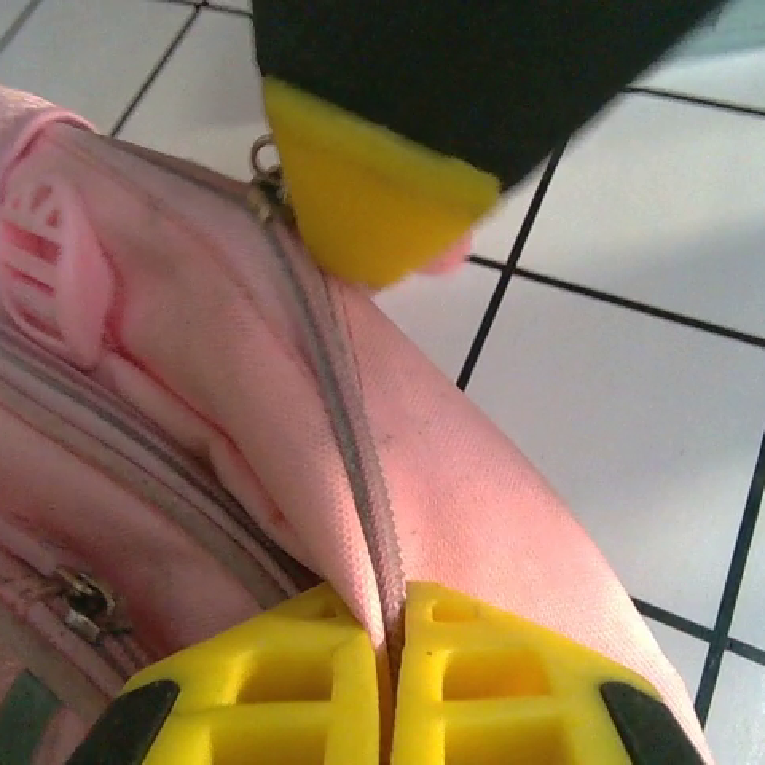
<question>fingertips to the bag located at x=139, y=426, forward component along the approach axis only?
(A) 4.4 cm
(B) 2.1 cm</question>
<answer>(A)</answer>
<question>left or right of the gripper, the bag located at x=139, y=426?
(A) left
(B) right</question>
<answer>(A)</answer>
